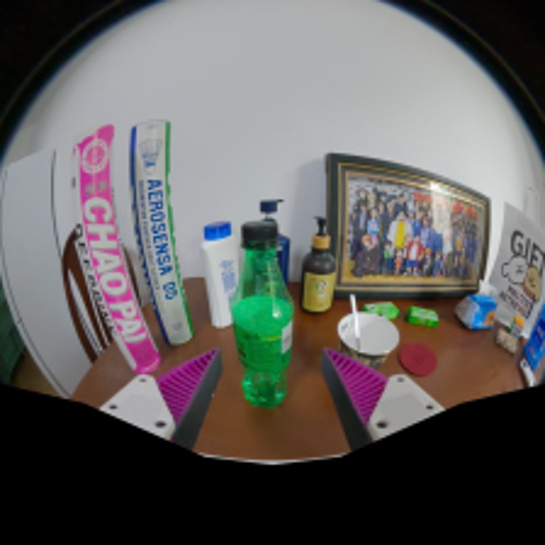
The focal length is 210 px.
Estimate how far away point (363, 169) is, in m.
0.423
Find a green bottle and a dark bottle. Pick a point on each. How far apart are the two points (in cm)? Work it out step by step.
Green bottle: pixel (261, 307), depth ≈ 19.1 cm
Dark bottle: pixel (319, 266), depth ≈ 41.3 cm
Offset in the image plane ≈ 11.2 cm
Depth offset = 41.3 - 19.1 = 22.2 cm
Distance = sqrt(offset in the image plane^2 + depth offset^2) = sqrt(11.2^2 + 22.2^2) = 24.9 cm
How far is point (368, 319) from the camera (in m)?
0.309
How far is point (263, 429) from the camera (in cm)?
22.5
